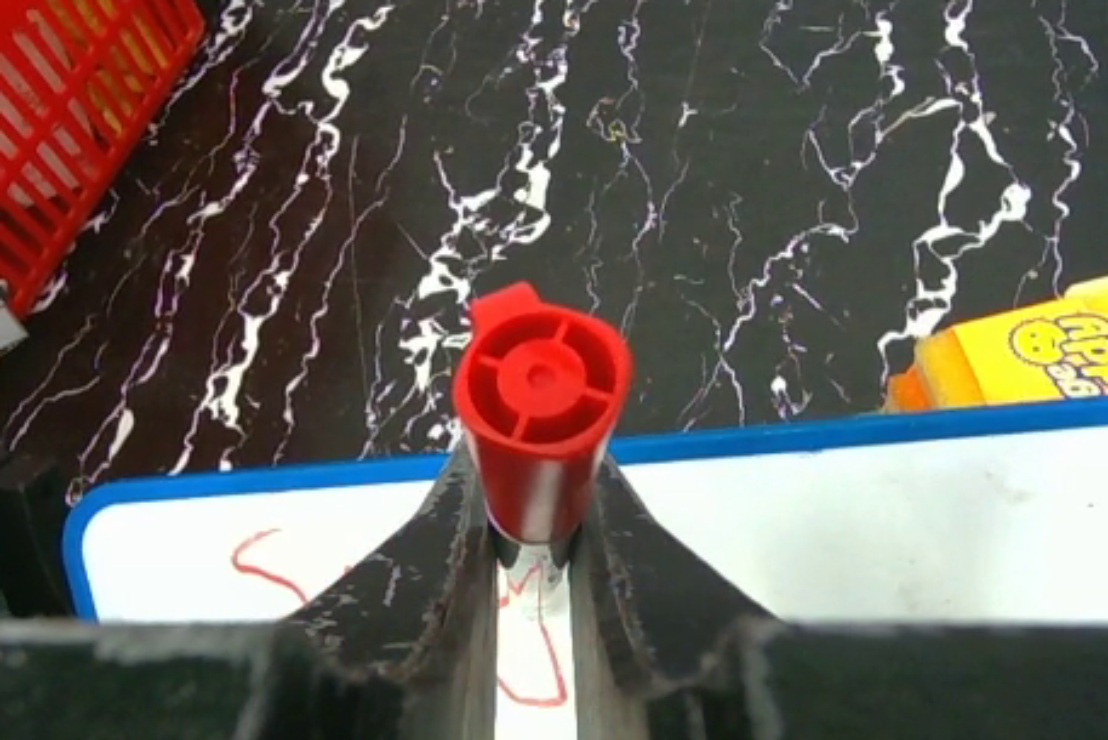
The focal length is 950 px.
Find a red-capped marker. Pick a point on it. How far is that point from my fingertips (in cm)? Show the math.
Where the fingertips would meet: at (536, 471), depth: about 14.9 cm
Red-capped marker: at (541, 384), depth: about 7.8 cm
Ahead = object depth - fingertip depth = 7.8 - 14.9 = -7.1 cm
Right of the fingertips: about 0.1 cm
Down from the fingertips: about -1.6 cm
Distance = sqrt(ahead^2 + right^2 + down^2) = sqrt((-7.1)^2 + 0.1^2 + (-1.6)^2) = 7.3 cm
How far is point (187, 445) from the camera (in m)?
0.45
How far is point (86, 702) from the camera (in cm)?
3.2
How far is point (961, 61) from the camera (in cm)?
44.9
